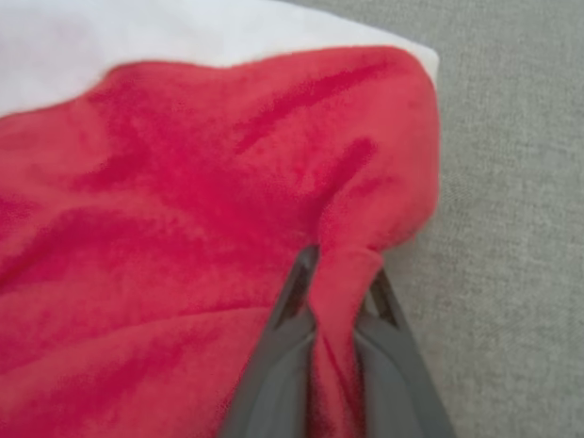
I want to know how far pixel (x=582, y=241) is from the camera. Close to 4.6 inches.
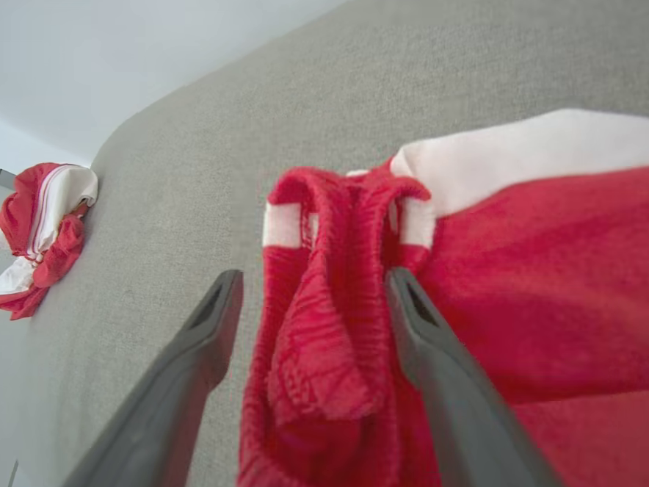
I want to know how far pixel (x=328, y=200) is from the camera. Close to 5.2 inches.
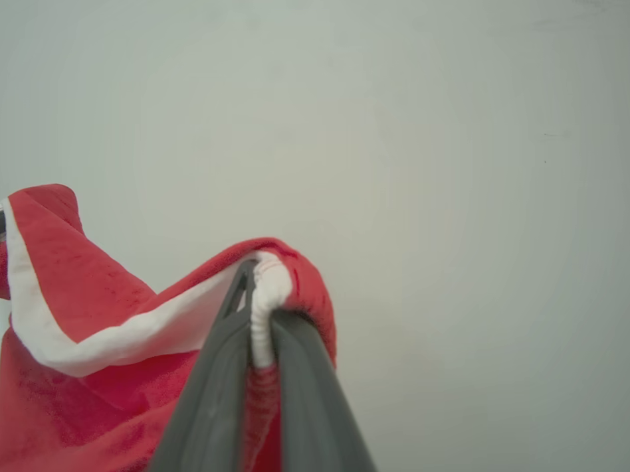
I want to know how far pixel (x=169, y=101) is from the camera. Close to 22.2 inches.
